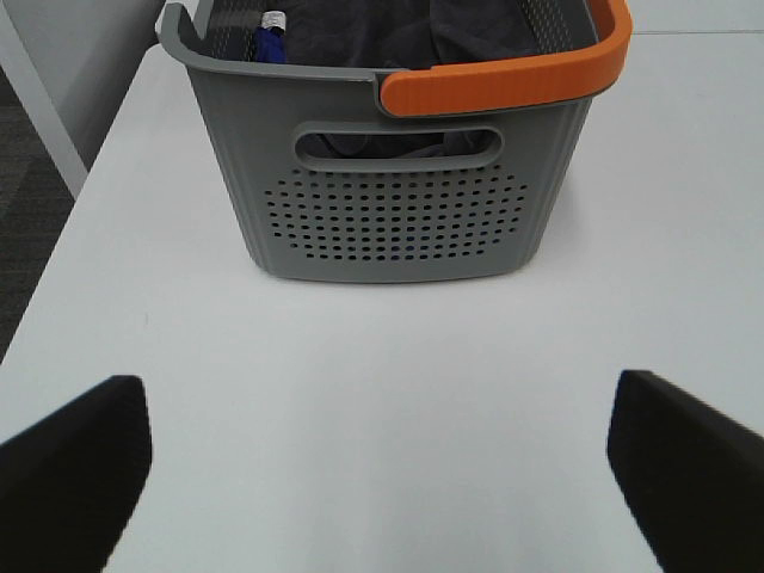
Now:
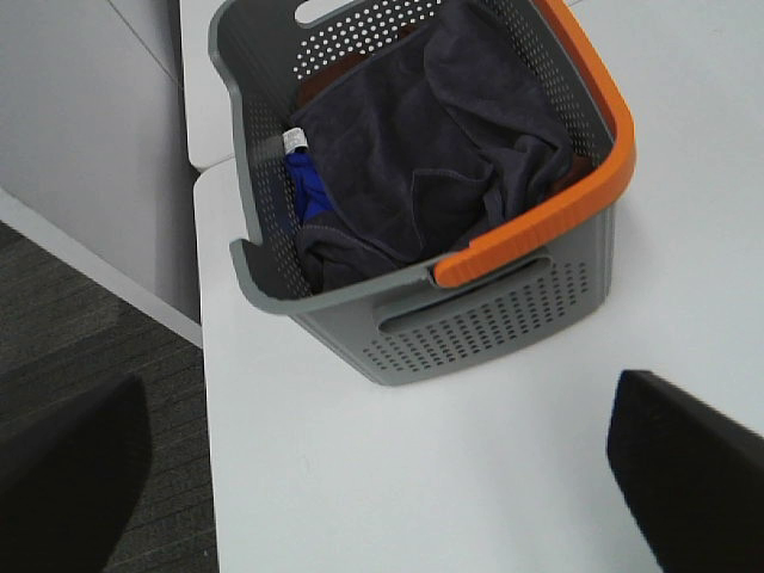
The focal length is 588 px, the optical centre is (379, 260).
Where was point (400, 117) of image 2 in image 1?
[388, 43]
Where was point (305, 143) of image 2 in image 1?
[283, 27]
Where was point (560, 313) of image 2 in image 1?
[479, 250]
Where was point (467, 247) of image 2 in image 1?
[427, 69]
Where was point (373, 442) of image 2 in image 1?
[230, 323]
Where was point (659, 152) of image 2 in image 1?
[617, 168]
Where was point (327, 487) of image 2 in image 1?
[158, 352]
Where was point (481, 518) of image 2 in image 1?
[318, 428]
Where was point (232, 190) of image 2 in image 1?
hidden
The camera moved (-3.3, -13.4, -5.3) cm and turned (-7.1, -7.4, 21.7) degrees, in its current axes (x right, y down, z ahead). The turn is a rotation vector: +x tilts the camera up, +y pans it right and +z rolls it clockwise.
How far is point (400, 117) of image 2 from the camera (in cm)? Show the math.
Same point in image 1: (388, 43)
Lens distortion: small
With the camera's turn undone = (388, 43) rotated by (7.1, 7.4, -21.7) degrees = (365, -44)
Disparity in y = -44 - 117 = -161 px
Pixels from centre = -44 - 260 = -304 px
Depth = (focal length * move down - pixels from centre * move ahead) / disparity = (588 * (-13.4) - (-304) * (-5.3)) / (-161) = (-7879.2 - 1611.2) / (-161) = -9490.4 / (-161) = 58.9 cm
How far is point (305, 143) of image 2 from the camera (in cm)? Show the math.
Same point in image 1: (283, 27)
Lens distortion: small
With the camera's turn undone = (283, 27) rotated by (7.1, 7.4, -21.7) degrees = (260, -13)
Disparity in y = -13 - 143 = -156 px
Pixels from centre = -13 - 260 = -273 px
Depth = (focal length * move down - pixels from centre * move ahead) / disparity = (588 * (-13.4) - (-273) * (-5.3)) / (-156) = (-7879.2 - 1446.9) / (-156) = -9326.1 / (-156) = 59.8 cm
